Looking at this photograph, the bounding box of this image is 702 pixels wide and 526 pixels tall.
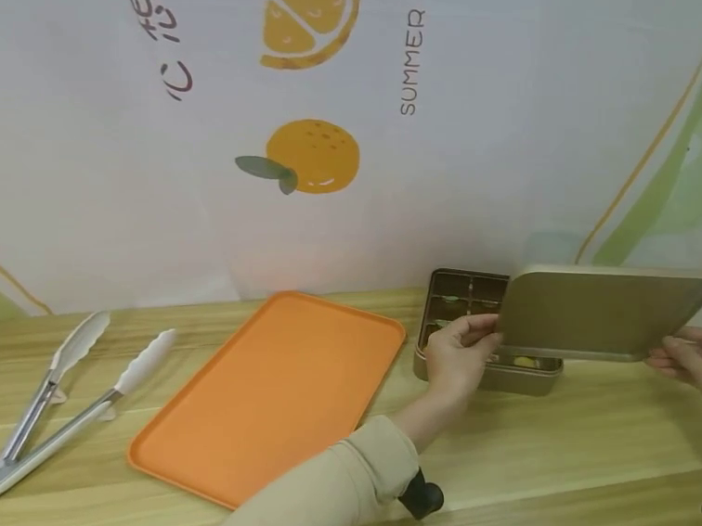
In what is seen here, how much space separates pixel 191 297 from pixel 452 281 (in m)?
0.373

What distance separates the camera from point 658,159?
0.497 m

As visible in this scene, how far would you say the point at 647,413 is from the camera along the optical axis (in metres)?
0.489

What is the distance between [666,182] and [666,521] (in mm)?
447

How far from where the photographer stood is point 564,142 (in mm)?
546

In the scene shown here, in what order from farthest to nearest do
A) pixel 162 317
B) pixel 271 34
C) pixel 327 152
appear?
pixel 162 317 → pixel 327 152 → pixel 271 34

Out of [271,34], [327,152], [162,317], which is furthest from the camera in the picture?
[162,317]

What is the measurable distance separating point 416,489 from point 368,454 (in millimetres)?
77

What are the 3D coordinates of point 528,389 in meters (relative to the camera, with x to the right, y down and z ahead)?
(0.226, 0.181, 0.530)

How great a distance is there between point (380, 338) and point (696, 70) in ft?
1.664

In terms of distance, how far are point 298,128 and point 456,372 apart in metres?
0.308

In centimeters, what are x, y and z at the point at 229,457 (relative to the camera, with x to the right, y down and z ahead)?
(-12.2, 22.4, 47.7)

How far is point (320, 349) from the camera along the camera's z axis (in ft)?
1.930

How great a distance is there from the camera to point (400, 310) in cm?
64.1

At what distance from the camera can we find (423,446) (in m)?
0.366

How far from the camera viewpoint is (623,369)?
54.6 centimetres

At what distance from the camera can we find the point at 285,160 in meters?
0.476

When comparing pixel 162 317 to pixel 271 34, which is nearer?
pixel 271 34

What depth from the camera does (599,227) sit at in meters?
0.589

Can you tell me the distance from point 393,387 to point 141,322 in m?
0.367

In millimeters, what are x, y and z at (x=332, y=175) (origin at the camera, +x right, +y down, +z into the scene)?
(-19, -108, 499)
